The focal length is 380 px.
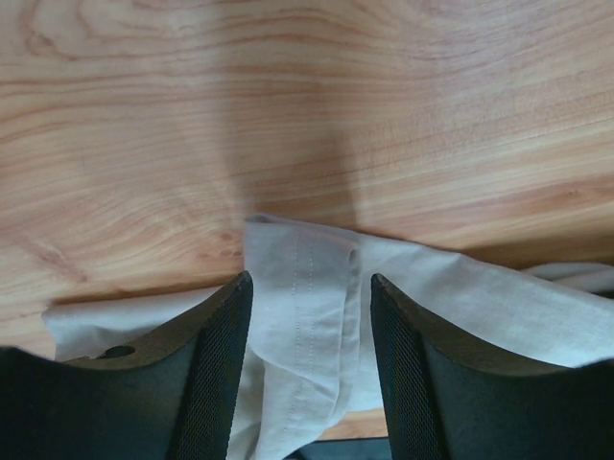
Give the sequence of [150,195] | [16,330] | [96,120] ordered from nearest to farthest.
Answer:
[96,120], [150,195], [16,330]

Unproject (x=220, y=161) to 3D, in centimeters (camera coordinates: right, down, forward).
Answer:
(-3.5, -2.7, 13.9)

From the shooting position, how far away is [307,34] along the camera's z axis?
0.352ft

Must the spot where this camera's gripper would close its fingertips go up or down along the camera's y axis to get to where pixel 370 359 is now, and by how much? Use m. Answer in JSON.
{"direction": "down", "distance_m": 0.047}

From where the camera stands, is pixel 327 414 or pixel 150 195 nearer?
pixel 150 195

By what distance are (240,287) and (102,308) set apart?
122 mm

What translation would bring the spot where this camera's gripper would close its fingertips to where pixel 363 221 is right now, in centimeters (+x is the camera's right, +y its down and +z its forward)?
(2.2, -2.5, 0.9)

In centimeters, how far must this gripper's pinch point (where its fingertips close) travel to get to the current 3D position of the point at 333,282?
1.7

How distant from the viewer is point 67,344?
220 mm

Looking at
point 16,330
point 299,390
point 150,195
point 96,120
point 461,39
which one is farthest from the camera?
point 16,330

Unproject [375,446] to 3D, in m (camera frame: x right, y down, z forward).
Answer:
(0.060, 0.207, 0.360)

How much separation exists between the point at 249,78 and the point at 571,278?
157mm

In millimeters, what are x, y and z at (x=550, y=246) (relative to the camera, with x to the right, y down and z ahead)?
(104, 6, 163)

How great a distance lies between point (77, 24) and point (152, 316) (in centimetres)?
14.4

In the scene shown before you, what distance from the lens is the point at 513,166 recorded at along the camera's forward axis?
0.443 feet

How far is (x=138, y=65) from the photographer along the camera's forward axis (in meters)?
0.115

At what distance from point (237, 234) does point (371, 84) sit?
8.6 centimetres

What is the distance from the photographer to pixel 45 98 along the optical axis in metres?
0.124

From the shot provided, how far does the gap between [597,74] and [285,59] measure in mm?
94

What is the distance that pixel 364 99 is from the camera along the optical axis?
0.394 ft

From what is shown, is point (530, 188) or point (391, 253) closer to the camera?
point (530, 188)

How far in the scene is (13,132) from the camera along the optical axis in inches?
5.29

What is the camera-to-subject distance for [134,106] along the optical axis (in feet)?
0.411

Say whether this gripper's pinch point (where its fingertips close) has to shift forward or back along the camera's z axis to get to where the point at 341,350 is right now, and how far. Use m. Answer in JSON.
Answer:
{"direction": "forward", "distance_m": 0.033}

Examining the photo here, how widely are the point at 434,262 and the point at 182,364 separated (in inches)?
5.04

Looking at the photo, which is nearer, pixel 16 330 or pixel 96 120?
pixel 96 120

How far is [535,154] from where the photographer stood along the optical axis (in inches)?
5.17
